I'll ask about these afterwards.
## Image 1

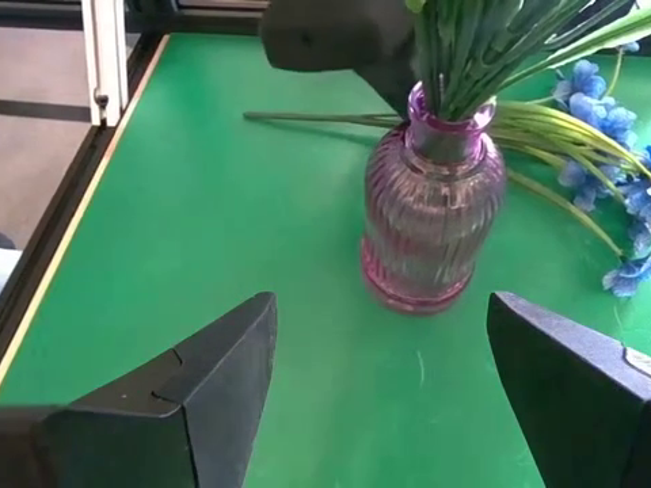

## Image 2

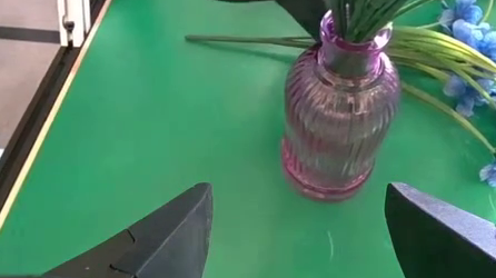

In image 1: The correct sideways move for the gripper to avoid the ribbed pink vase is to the left.
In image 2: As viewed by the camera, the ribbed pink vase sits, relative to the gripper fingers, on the right.
